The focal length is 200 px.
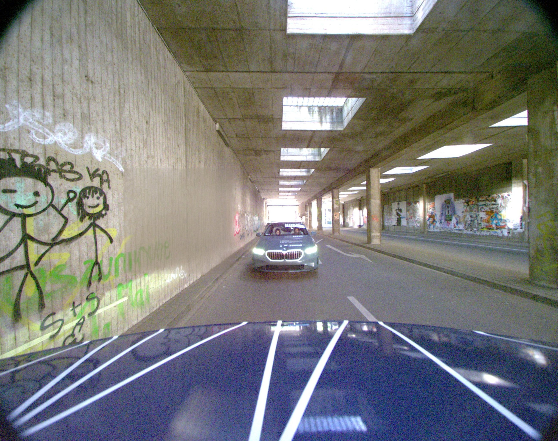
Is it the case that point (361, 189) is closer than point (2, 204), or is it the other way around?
point (2, 204)

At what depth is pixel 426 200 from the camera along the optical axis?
691 inches

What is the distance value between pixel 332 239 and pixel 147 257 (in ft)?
45.2

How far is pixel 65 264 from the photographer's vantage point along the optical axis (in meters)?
1.96

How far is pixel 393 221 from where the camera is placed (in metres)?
22.8

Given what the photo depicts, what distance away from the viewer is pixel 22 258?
1634 millimetres

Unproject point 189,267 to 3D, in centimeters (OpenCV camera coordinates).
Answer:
(-216, 107, 467)

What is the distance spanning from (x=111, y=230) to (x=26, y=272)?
908mm

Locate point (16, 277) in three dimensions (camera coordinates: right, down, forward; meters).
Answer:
(-2.14, 0.44, 1.59)

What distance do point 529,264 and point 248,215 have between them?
1256cm

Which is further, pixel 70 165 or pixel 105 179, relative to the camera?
pixel 105 179

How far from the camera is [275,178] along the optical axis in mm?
15098

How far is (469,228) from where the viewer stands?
13.7 metres

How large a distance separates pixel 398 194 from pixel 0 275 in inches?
1009

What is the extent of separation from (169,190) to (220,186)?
3.52m

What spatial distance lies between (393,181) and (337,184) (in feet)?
18.2

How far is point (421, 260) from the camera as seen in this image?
6.89 meters

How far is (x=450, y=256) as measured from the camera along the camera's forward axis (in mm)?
8067

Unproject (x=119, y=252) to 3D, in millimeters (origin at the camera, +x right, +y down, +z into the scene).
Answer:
(-2157, 402, 2628)

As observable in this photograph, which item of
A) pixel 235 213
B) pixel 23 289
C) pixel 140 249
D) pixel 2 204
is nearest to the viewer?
pixel 2 204

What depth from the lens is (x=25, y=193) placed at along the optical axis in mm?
1683

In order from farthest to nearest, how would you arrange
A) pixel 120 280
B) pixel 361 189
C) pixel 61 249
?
1. pixel 361 189
2. pixel 120 280
3. pixel 61 249

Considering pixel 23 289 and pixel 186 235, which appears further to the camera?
pixel 186 235
